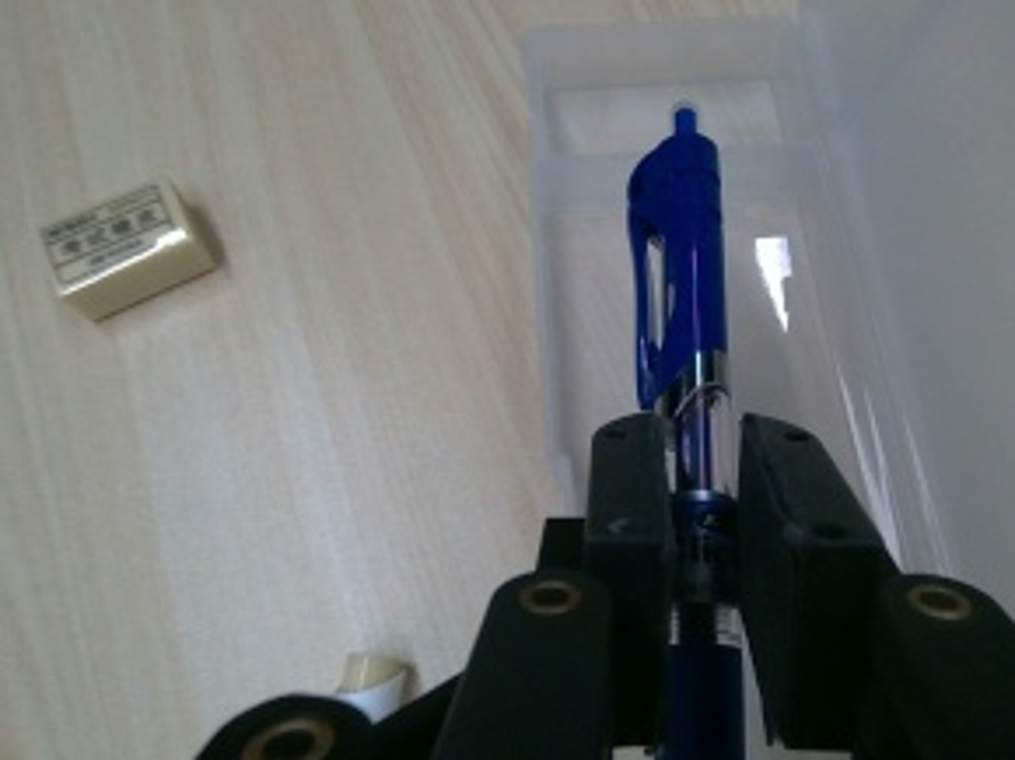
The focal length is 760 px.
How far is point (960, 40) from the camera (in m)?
0.143
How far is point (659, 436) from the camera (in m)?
0.094
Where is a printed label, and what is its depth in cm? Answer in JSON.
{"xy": [127, 250], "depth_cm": 17.6}
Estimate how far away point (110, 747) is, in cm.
14.9
